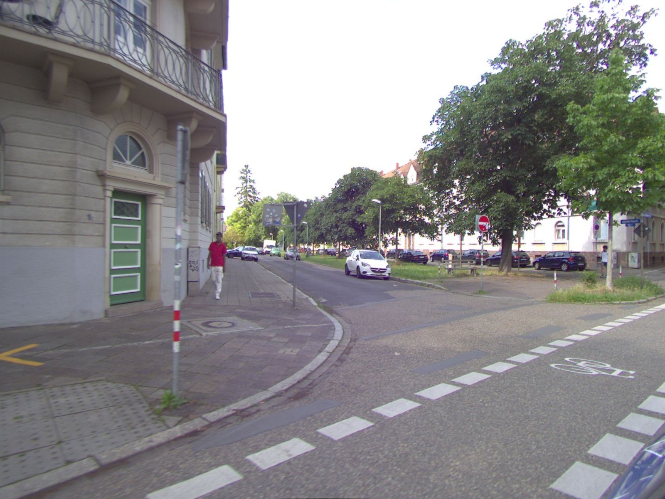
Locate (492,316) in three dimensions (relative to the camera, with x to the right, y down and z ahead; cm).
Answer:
(363, 145, 943)

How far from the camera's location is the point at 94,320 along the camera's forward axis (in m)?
7.39

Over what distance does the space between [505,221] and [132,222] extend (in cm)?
1744

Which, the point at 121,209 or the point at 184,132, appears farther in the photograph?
the point at 121,209

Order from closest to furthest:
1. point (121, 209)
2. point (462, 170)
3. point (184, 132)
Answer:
point (184, 132)
point (121, 209)
point (462, 170)

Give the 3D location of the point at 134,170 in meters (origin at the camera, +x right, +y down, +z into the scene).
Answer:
(-4.20, -1.62, 8.68)

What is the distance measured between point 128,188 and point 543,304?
35.9 feet

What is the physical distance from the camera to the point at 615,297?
41.2ft

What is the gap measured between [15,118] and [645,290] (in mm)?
17886

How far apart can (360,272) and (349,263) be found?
2.41m

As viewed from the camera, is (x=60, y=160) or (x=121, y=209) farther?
(x=121, y=209)

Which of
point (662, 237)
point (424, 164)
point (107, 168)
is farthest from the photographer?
point (662, 237)

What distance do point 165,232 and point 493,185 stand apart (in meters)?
17.6

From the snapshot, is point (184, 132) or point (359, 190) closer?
point (184, 132)

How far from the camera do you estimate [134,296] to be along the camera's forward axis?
8933 millimetres

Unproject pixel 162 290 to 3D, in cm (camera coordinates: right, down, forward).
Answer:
(-388, 89, 939)

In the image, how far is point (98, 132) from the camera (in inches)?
307

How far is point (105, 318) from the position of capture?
302 inches

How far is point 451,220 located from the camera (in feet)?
91.4

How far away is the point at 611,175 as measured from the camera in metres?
14.3

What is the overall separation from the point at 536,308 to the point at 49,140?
1120 centimetres

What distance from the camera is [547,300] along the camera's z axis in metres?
12.7

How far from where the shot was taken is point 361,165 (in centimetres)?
4096
